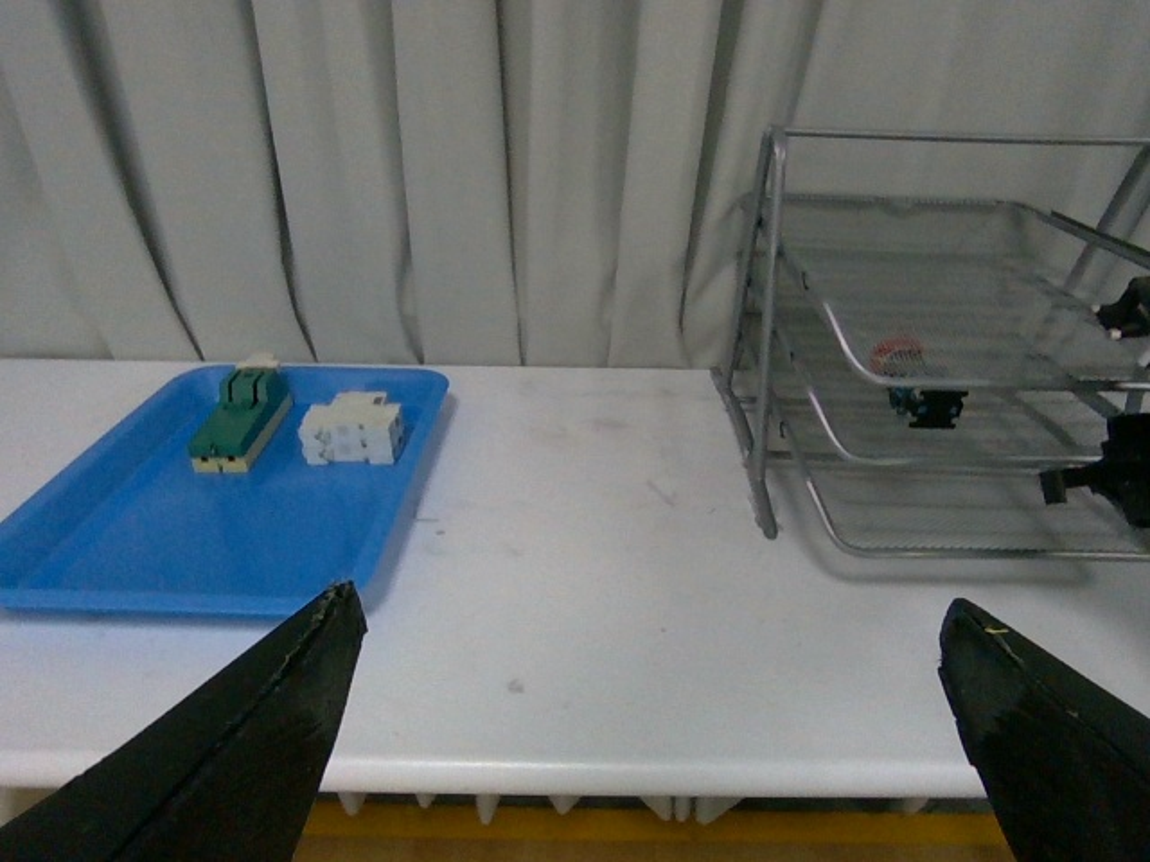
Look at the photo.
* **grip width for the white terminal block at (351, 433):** 3.3 inches
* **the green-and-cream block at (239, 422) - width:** 2.2 inches
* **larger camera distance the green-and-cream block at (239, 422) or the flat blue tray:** the green-and-cream block
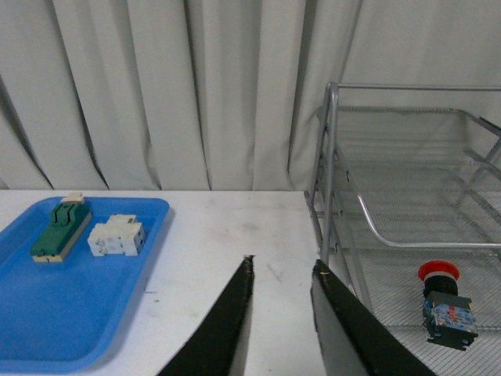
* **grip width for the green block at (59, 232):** 2.2 inches
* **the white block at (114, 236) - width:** 3.3 inches
